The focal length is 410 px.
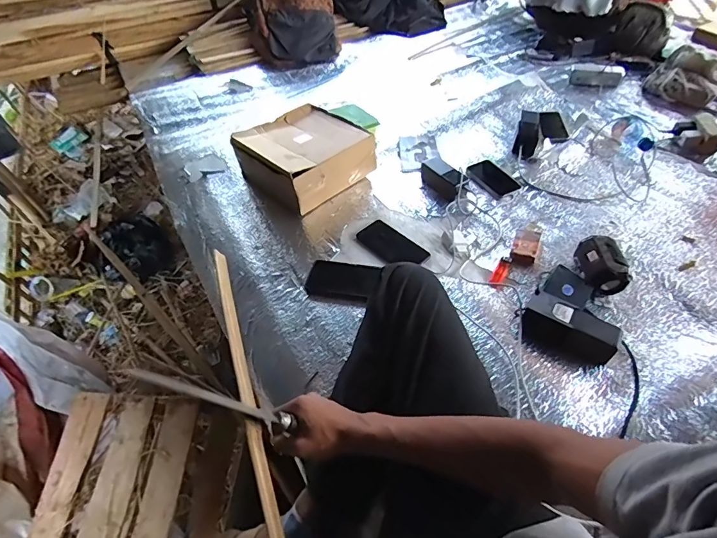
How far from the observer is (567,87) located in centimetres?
123.5

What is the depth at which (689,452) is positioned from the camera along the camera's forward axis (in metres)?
0.243

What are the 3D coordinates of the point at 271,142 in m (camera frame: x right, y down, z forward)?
(-0.202, -0.296, 0.969)

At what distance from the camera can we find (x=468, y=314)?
28.51 inches

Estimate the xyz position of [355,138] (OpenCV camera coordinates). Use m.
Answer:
(-0.004, -0.306, 0.963)

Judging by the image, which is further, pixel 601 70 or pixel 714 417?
pixel 601 70

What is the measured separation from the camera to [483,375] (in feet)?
1.809

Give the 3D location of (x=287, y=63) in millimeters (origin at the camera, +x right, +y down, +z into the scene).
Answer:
(-253, -743, 1487)

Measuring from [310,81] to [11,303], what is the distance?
127.6 cm

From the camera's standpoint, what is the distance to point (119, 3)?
59.39 inches

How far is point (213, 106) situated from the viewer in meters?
1.340

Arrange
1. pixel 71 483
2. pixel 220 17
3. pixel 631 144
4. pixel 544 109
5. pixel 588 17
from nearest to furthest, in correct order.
pixel 71 483 < pixel 631 144 < pixel 544 109 < pixel 588 17 < pixel 220 17

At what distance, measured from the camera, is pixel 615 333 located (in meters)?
0.675

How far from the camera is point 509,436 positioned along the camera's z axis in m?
0.389

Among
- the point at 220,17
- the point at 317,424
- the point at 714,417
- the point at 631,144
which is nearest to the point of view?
the point at 317,424

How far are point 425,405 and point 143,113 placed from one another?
1.277 meters

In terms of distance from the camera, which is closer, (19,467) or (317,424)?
(317,424)

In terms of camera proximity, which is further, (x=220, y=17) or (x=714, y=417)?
(x=220, y=17)

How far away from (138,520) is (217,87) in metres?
1.232

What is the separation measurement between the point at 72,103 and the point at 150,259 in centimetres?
57.6

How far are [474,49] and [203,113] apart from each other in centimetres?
98.3

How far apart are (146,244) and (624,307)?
1.594 meters

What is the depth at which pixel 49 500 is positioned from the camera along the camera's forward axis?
832 mm
